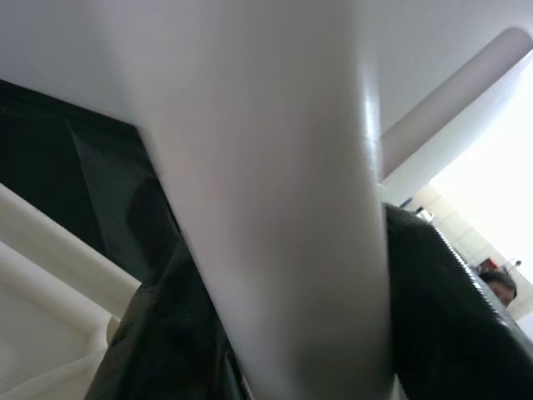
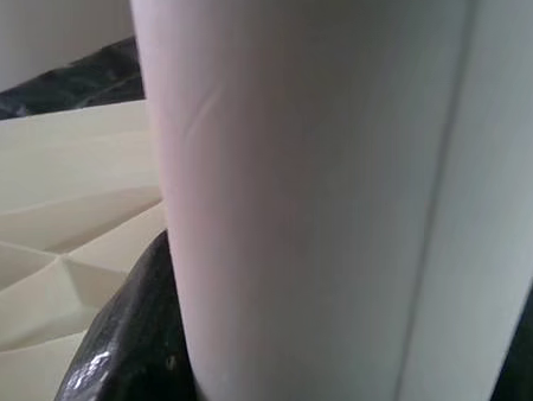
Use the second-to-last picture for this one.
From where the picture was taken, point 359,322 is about 5.8 centimetres away.
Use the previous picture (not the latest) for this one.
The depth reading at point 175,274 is 6.1 centimetres.
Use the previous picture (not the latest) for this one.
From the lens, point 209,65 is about 5.9 centimetres away.
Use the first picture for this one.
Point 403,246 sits 6.1 centimetres from the camera.
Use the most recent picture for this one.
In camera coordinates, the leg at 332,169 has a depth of 5.0 centimetres.
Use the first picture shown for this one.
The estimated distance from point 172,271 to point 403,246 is 4.2 centimetres.
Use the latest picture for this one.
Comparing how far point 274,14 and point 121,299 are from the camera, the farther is point 121,299.
